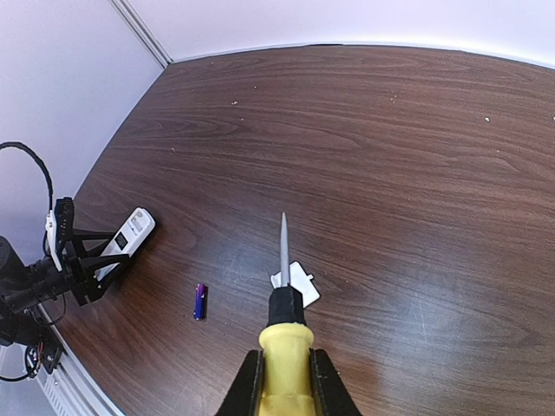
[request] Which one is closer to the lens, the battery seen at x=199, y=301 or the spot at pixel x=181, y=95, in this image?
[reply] the battery seen at x=199, y=301
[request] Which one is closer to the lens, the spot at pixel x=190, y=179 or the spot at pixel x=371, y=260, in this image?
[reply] the spot at pixel x=371, y=260
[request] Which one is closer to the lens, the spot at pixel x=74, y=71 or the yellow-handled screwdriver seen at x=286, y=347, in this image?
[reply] the yellow-handled screwdriver seen at x=286, y=347
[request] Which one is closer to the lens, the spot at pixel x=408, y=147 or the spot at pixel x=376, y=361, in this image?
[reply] the spot at pixel x=376, y=361
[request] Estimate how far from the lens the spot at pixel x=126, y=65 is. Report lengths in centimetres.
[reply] 68.3 centimetres
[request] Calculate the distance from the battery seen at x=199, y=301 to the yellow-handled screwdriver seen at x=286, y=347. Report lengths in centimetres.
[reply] 27.3 centimetres
